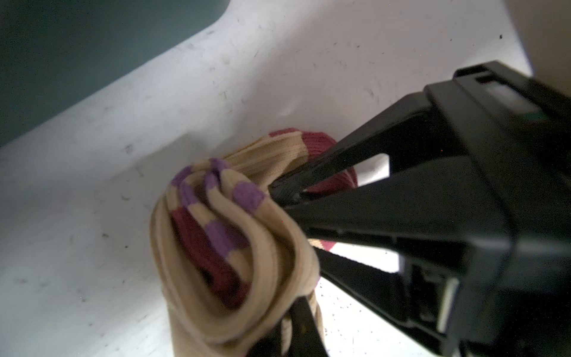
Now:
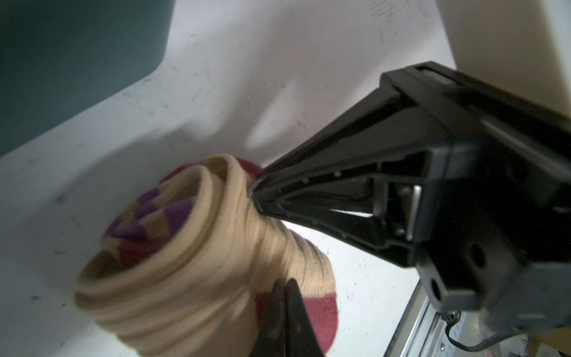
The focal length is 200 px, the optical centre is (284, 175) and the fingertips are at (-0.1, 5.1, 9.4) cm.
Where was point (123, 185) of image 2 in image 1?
[182, 143]
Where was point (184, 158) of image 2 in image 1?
[241, 121]
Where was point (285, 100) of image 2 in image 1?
[358, 64]
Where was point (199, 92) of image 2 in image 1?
[262, 49]
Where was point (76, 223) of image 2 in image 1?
[140, 173]
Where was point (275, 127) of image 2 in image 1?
[343, 96]
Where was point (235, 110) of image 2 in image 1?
[298, 72]
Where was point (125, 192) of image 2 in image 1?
[183, 149]
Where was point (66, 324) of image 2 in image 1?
[128, 264]
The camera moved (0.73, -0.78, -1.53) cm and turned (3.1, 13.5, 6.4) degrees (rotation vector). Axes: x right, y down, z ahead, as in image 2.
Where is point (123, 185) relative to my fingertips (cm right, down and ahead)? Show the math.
In image 1: (182, 143)
Lens distortion: small, but non-square pixels can throw off triangulation
Depth ~ 9.9 cm
Right of the camera = (x - centre x) * depth / focal length = (123 - 284) * 9.9 / 200 = -8.0 cm
Down from the camera = (y - centre y) * depth / focal length = (185 - 175) * 9.9 / 200 = 0.5 cm
From the fingertips = (right, down, depth) - fingertips = (-8.0, 0.5, 9.9) - (-0.1, 5.1, 9.4) = (-7.9, -4.6, 0.5) cm
Would closing now pinch that exact spot? no
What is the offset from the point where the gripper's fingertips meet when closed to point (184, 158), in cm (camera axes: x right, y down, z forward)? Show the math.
In image 1: (241, 121)
Lens distortion: small, but non-square pixels can throw off triangulation
Depth ~ 11.2 cm
Right of the camera = (x - centre x) * depth / focal length = (184 - 284) * 11.2 / 200 = -5.6 cm
Down from the camera = (y - centre y) * depth / focal length = (158 - 175) * 11.2 / 200 = -1.0 cm
From the fingertips = (right, down, depth) - fingertips = (-5.6, -1.0, 11.2) - (-0.1, 5.1, 9.4) = (-5.5, -6.1, 1.8) cm
Would closing now pinch that exact spot? no
